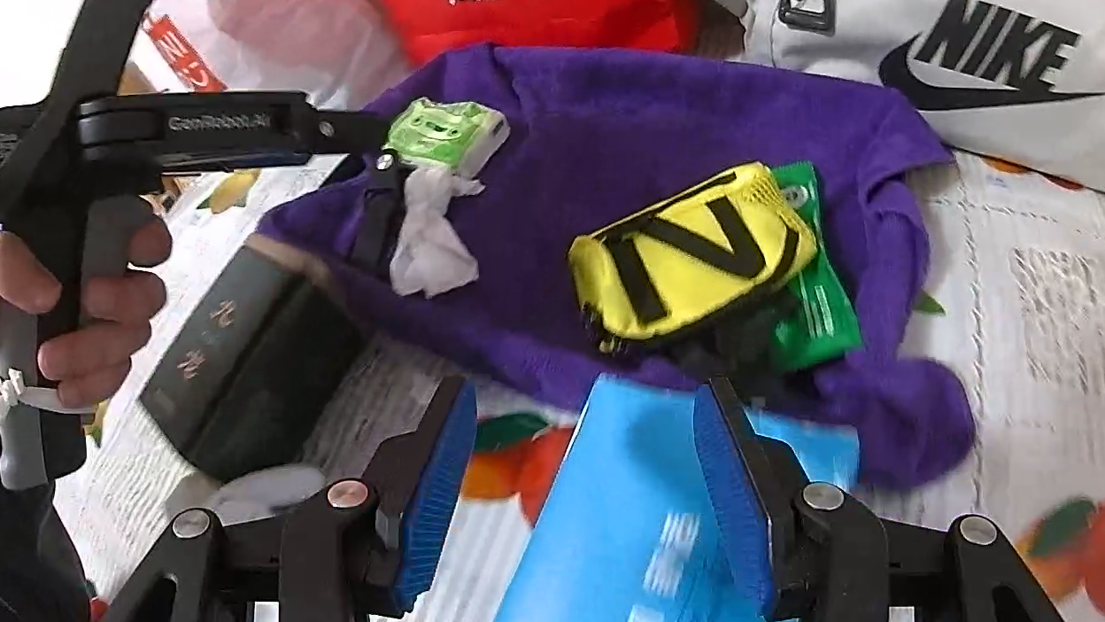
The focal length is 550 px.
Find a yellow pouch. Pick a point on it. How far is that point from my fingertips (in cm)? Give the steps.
Where the fingertips would meet: pixel (590, 401), depth ≈ 12.9 cm
Yellow pouch: pixel (729, 242), depth ≈ 23.0 cm
Ahead = object depth - fingertip depth = 23.0 - 12.9 = 10.1 cm
Right of the fingertips ≈ 6.1 cm
Down from the fingertips ≈ -4.0 cm
Total distance = √(ahead² + right² + down²) = √(10.1² + 6.1² + (-4.0)²) = 12.5 cm
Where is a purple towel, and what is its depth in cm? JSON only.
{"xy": [610, 134], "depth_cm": 33.6}
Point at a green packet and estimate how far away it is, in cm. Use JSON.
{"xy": [817, 330], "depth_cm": 20.1}
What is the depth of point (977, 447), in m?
0.169
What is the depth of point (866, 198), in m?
0.225
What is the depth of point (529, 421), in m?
0.231
